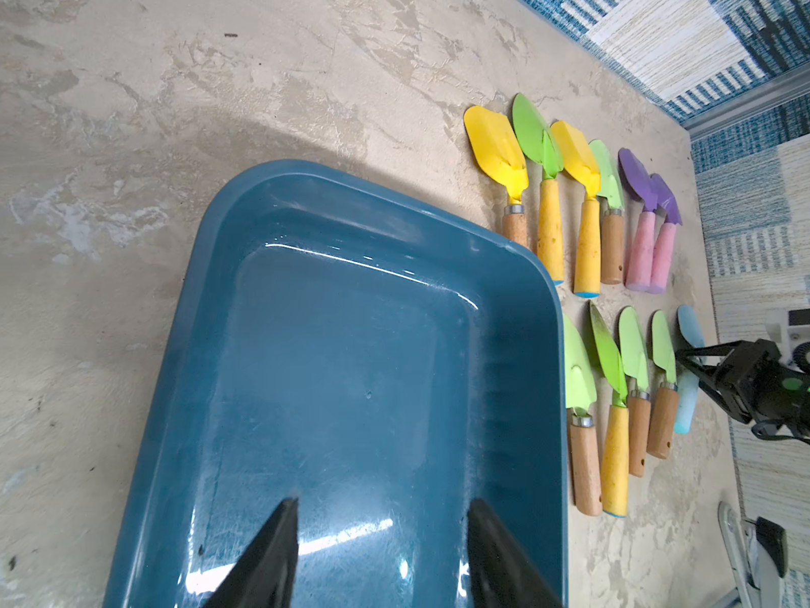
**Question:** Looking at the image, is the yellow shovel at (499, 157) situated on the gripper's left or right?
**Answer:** right

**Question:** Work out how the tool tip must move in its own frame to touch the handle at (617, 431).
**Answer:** 241 millimeters to the right, 192 millimeters down and 194 millimeters forward

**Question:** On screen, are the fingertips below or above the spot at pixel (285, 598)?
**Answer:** above

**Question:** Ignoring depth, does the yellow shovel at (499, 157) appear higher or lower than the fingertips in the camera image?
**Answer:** higher

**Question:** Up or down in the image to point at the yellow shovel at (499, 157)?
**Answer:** up

